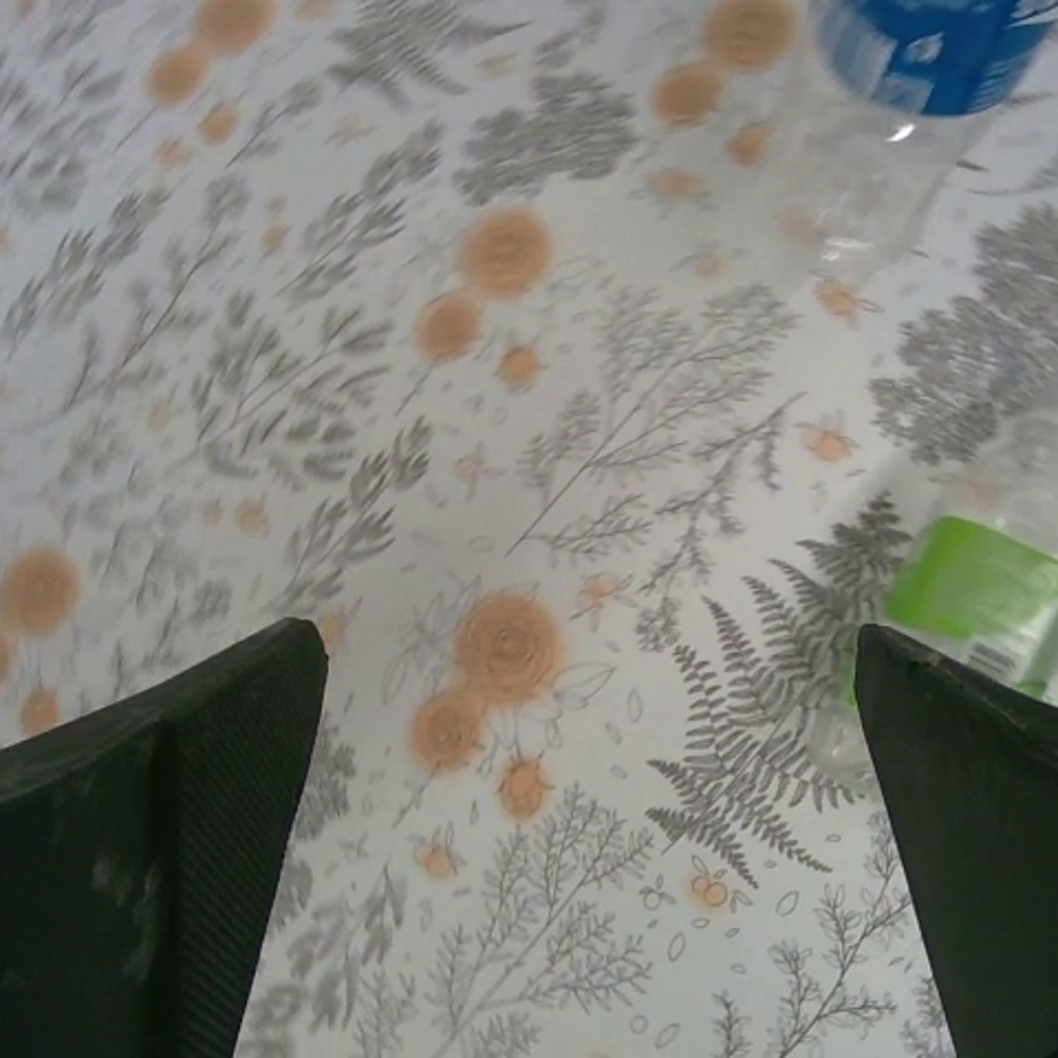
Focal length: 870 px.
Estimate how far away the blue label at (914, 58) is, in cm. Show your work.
Physical span ~ 5.3 cm
Edges: (825, 58), (1032, 58)
Span in the image = 1032 - 825 = 207 px
Distance = focal length * physical span / span in the image = 870 * 5.3 / 207 = 22.3 cm
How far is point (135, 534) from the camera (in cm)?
38.8
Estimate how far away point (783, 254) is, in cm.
36.2
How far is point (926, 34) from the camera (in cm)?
22.0
